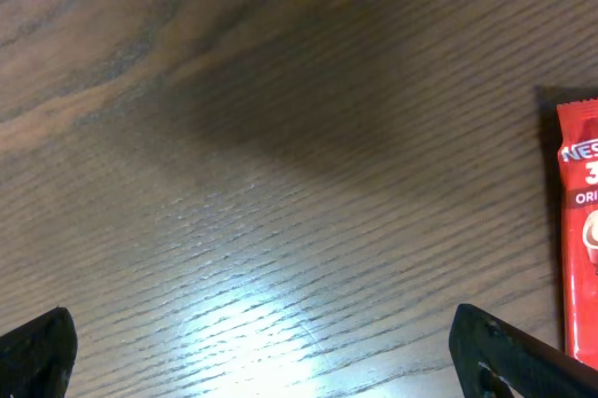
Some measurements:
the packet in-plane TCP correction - 13 cm to the right and 3 cm up.
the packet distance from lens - 14 cm.
